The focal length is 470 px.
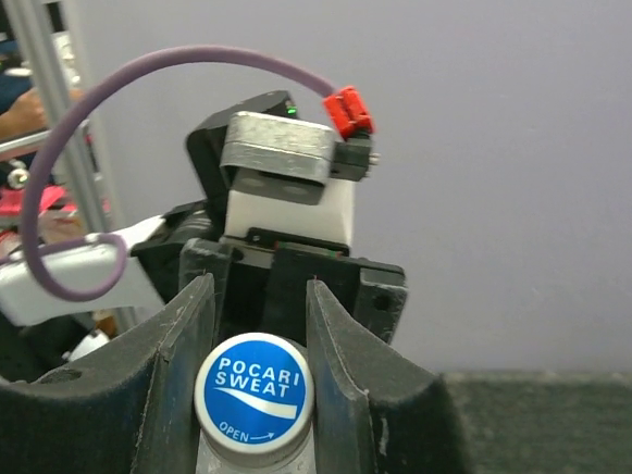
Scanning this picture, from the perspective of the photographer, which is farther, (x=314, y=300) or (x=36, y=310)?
(x=36, y=310)

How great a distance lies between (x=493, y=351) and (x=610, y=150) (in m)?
0.342

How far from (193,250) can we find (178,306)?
0.088 meters

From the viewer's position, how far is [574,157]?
601mm

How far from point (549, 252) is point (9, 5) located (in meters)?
0.761

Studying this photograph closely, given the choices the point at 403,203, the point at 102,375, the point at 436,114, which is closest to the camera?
the point at 102,375

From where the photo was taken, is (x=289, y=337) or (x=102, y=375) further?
(x=289, y=337)

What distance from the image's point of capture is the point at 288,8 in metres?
0.550

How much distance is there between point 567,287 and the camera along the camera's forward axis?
69.4 cm

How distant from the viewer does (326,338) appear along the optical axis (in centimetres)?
9.7

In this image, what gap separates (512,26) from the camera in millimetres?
536

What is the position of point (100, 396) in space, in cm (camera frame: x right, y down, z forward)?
(-2.7, 2.0, 5.7)

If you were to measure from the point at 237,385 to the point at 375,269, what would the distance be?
11.3cm

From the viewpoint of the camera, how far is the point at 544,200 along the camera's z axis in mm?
633

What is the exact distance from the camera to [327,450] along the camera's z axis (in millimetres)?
88

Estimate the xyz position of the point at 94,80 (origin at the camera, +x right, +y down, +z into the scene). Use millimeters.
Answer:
(-304, -214, 619)

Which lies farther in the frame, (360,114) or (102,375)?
(360,114)

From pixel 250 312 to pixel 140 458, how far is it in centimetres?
15.4

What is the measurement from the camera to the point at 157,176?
69.1 centimetres

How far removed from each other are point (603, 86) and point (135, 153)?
23.85 inches

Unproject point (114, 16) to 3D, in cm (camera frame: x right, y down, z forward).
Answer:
(-25.7, -28.2, 57.7)

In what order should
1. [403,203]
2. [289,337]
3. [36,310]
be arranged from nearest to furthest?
[289,337] < [36,310] < [403,203]

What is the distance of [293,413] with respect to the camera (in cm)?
10.9
